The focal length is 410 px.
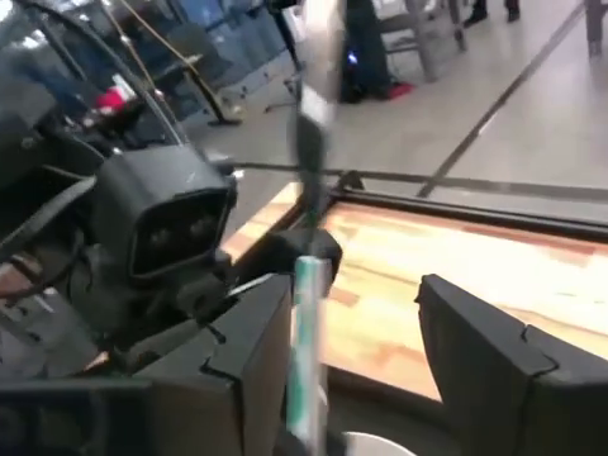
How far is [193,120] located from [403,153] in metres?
3.10

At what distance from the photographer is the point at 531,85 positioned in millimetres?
2611

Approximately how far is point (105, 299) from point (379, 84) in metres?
3.58

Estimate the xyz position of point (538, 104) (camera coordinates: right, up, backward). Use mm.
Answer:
(1419, 745, -2399)

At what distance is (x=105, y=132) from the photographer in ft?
13.23

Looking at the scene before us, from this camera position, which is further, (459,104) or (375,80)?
(375,80)

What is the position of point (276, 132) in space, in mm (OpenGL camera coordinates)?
(-250, 898, -3890)

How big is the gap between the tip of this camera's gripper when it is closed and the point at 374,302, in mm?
480

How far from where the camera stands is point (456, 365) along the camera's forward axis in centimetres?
8.3

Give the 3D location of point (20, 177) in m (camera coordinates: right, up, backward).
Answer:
(-0.125, 0.022, -0.187)

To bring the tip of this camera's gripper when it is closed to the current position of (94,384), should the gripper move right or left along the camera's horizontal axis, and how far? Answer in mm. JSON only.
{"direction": "left", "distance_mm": 33}

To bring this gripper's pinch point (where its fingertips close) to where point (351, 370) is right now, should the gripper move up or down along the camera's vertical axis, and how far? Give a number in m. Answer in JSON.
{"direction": "down", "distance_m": 0.156}

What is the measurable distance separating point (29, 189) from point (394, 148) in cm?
272.8

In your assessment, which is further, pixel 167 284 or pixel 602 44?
pixel 602 44

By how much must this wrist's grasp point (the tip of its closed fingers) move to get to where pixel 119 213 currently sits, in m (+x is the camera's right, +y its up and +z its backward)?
(-0.090, 0.024, -0.062)

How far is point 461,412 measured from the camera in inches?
3.21

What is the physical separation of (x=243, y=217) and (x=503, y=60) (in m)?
2.31

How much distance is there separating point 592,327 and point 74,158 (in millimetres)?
480

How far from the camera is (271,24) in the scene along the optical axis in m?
4.85

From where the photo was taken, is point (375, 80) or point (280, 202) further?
point (375, 80)

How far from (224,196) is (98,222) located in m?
0.06

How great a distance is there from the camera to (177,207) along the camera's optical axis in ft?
0.56

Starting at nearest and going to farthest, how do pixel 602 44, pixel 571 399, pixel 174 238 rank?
pixel 571 399
pixel 174 238
pixel 602 44

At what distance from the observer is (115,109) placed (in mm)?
3957

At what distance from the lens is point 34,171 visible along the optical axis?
191 mm

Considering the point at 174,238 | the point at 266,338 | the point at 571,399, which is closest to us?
the point at 571,399

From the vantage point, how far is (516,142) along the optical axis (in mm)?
2211
